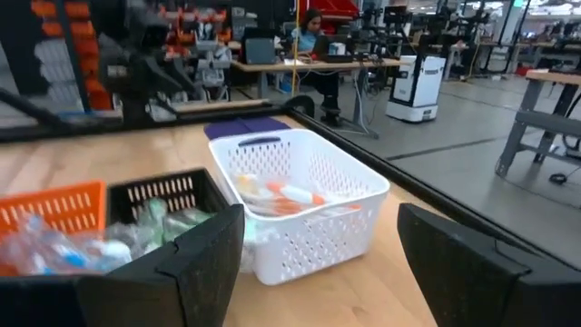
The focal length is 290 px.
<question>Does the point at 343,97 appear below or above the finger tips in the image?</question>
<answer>The point at 343,97 appears above the finger tips in the image.</answer>
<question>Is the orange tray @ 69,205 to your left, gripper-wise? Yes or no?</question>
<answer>yes</answer>
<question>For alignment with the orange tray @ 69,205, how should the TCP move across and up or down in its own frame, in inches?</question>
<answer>The gripper should go 10.1 inches to the left and 3.9 inches down.</answer>
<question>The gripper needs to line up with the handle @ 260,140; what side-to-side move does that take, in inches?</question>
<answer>Looks like 2.1 inches to the left.</answer>
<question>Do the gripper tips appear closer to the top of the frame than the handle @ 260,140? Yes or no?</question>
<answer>No.</answer>
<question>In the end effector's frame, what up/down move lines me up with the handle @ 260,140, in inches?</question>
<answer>The gripper's vertical error to the handle @ 260,140, expressed in its own frame, is 2.2 inches down.</answer>
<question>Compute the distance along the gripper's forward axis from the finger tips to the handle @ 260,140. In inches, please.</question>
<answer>Roughly 11.7 inches ahead of the tips.</answer>
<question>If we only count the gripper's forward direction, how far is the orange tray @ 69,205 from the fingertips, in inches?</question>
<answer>7.4 inches or so.</answer>
